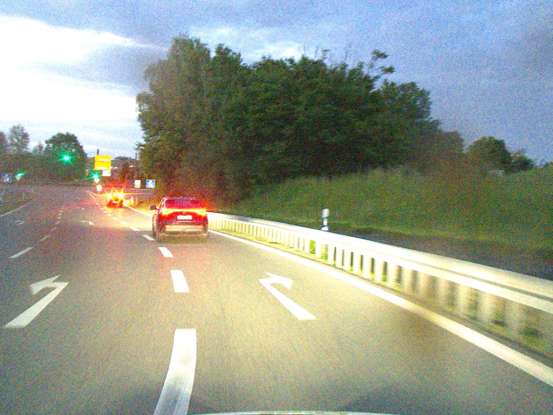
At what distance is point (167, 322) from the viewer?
718 cm

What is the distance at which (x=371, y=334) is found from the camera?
21.8 ft

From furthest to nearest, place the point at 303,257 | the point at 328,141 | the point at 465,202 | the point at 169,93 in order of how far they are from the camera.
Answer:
the point at 169,93 → the point at 328,141 → the point at 303,257 → the point at 465,202

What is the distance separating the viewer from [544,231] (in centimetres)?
882

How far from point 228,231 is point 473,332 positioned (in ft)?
69.0

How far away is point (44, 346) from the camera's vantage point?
5.98 metres

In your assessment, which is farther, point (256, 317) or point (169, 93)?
point (169, 93)

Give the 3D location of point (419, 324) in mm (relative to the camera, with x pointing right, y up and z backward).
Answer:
(1803, -1412, -7078)

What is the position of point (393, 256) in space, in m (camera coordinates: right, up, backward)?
(2.08, -0.82, -9.94)

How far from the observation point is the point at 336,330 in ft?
22.1

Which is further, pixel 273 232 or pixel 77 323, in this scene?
pixel 273 232

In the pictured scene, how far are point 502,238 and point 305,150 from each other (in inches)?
1017

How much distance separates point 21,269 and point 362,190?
12509 millimetres

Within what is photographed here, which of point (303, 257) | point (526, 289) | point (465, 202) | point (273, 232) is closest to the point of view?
point (526, 289)

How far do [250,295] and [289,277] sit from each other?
2356 millimetres

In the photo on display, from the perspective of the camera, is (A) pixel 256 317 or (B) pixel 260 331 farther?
(A) pixel 256 317

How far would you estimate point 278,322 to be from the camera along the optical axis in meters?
7.29

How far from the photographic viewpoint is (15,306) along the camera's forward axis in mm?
8139

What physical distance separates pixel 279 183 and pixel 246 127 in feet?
13.0

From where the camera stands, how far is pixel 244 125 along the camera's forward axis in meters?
35.6

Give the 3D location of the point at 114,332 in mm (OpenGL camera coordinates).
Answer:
(-1927, -1421, -6641)

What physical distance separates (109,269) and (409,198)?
8.66 meters

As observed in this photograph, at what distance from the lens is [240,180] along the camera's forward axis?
1417 inches
